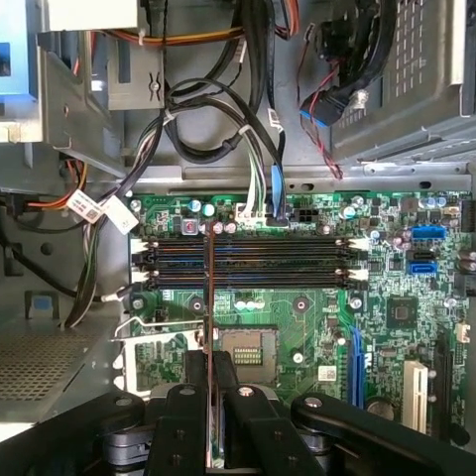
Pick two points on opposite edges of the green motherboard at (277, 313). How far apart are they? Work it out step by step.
True size ~ 23.9 cm
Opposite edges: (132, 313), (467, 315)
Apparent size = sqrt((467 - 132)**2 + (315 - 313)**2) = 335 px
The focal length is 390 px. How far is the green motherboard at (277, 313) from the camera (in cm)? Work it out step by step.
Distance = focal length * true size / apparent size = 390 * 23.9 / 335 = 27.8 cm
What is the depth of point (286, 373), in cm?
28.5
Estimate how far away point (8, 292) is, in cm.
29.8
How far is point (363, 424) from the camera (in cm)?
9.4
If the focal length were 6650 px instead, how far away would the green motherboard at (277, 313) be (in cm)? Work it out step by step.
Distance = focal length * true size / apparent size = 6650 * 23.9 / 335 = 474.4 cm
